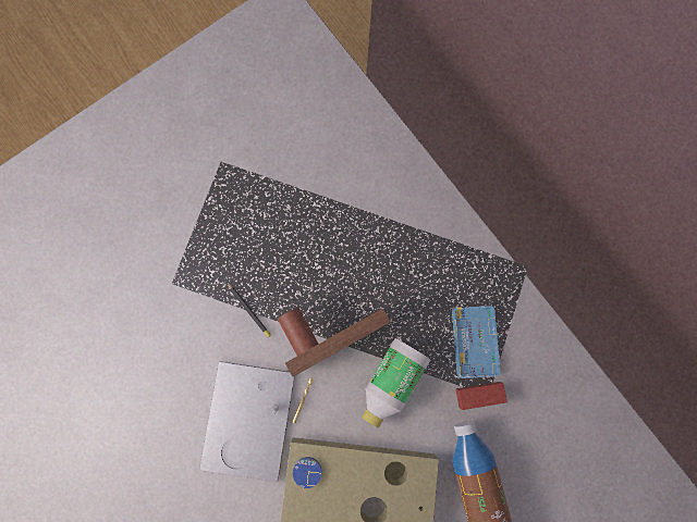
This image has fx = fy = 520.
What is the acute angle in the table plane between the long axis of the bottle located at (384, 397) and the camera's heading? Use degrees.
29 degrees

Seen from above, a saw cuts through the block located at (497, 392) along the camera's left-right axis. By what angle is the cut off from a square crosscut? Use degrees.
79 degrees

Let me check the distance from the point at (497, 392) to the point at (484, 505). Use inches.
6.2 inches

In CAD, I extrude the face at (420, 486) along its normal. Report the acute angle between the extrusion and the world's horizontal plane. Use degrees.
90 degrees

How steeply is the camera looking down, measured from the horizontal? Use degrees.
82 degrees

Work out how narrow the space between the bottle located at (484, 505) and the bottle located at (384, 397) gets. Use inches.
3.1 inches

